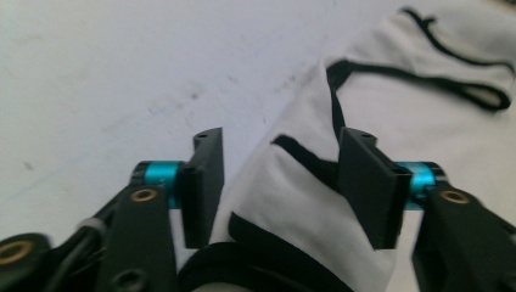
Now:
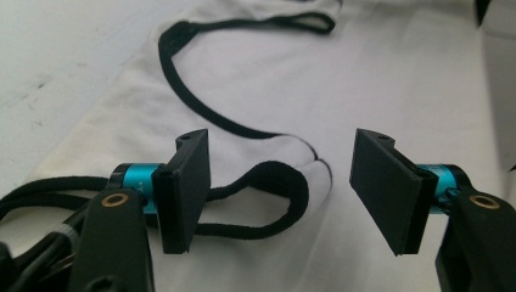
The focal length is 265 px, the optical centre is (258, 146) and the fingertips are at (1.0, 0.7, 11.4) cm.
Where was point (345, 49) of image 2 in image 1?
[513, 135]
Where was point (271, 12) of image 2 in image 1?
[434, 70]
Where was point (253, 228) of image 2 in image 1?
out of view
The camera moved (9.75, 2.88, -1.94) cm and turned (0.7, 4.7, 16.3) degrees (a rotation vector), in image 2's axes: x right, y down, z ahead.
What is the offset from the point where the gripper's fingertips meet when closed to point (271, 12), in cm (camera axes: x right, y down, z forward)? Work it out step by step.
Match in image 1: (434, 70)
Lens distortion: small
Without the rotation = (434, 70) rotated by (-0.7, -4.7, -16.3) degrees = (378, 36)
Shift in x = 378 − 271 = 107 px
Pixels from centre = 378 − 258 = 120 px
Depth = (focal length × move right − pixels from centre × move ahead) / shift = (265 × 9.75 − 120 × (-1.94)) / 107 = (2583.75 − (-232.8)) / 107 = 2816.55 / 107 = 26.3 cm
Right of the camera = (x − centre x) × depth / focal length = (271 − 258) × 26.3 / 265 = 1.3 cm
Down from the camera = (y − centre y) × depth / focal length = (12 − 146) × 26.3 / 265 = -13.3 cm
From the fingertips = (right, down, depth) − fingertips = (1.3, -13.3, 26.3) − (1.0, 0.7, 11.4) = (0.3, -14.0, 14.9) cm
Between the fingers? no
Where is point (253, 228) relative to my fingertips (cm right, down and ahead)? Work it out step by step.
Match in image 1: out of view, so can't triangulate
Depth by eye ≈ 12.8 cm
Right of the camera = (x − centre x) × depth / focal length = (253 − 258) × 12.8 / 265 = -0.2 cm
Down from the camera = (y − centre y) × depth / focal length = (228 − 146) × 12.8 / 265 = 4.0 cm
From the fingertips = (right, down, depth) − fingertips = (-0.2, 4.0, 12.8) − (1.0, 0.7, 11.4) = (-1.2, 3.3, 1.4) cm
Between the fingers? no
